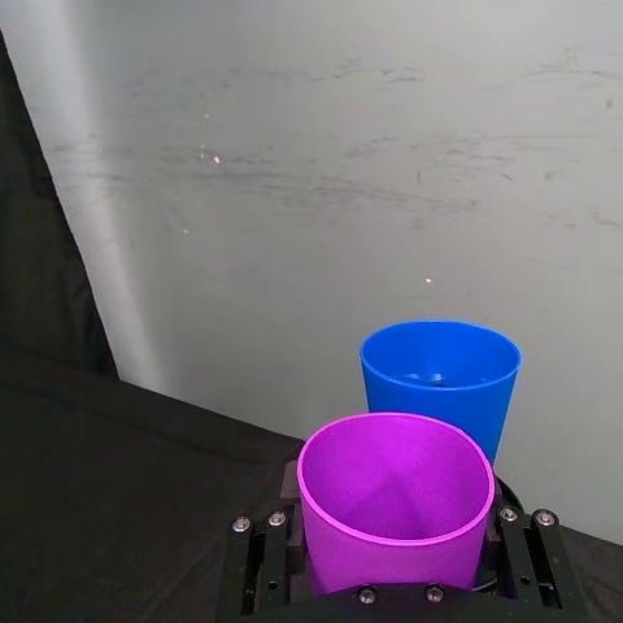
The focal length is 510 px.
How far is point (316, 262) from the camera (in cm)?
72.2
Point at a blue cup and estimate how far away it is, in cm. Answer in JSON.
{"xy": [448, 370], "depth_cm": 23.1}
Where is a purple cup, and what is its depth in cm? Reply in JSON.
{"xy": [396, 486], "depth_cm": 15.9}
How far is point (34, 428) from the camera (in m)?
0.46
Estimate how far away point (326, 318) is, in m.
0.75
